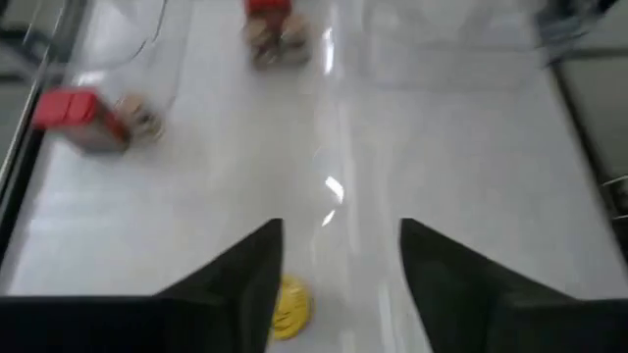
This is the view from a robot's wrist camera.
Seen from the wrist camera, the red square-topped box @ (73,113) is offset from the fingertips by 28.3 cm left.
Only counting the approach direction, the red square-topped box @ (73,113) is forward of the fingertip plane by 25.8 cm.
